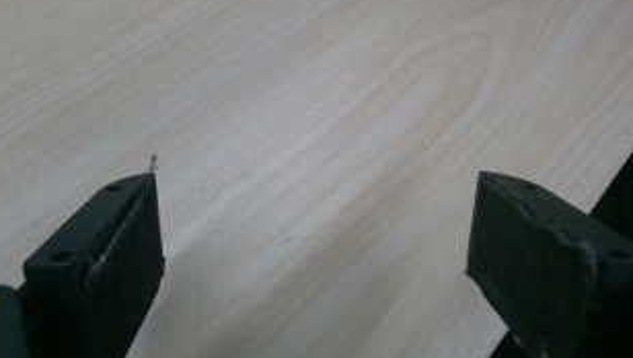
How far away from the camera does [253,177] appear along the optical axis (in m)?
0.131

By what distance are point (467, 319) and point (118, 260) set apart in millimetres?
93

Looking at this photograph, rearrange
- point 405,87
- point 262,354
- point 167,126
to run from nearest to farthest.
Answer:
point 262,354, point 167,126, point 405,87

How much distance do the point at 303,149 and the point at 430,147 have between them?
0.041m

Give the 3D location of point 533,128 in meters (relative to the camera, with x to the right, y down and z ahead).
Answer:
(0.073, -0.017, 0.155)

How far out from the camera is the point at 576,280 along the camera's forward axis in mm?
72

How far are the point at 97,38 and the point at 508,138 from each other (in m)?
0.141

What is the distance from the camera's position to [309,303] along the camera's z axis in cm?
11.8

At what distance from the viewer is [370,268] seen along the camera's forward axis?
0.125 m

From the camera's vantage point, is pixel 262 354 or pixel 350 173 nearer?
pixel 262 354

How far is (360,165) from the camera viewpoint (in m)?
0.138

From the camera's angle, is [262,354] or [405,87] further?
[405,87]

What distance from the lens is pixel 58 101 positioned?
130mm

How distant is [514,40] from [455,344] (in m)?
0.115

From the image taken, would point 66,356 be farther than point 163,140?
No

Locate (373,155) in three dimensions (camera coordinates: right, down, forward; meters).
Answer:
(0.017, -0.007, 0.141)

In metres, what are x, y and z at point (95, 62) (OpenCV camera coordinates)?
(-0.072, -0.038, 0.138)

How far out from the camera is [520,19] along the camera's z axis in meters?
0.177

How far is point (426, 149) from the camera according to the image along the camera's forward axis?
0.475ft

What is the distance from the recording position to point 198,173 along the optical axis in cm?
12.8

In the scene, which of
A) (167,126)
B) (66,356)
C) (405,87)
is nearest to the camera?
(66,356)

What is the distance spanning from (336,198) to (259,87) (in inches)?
1.76
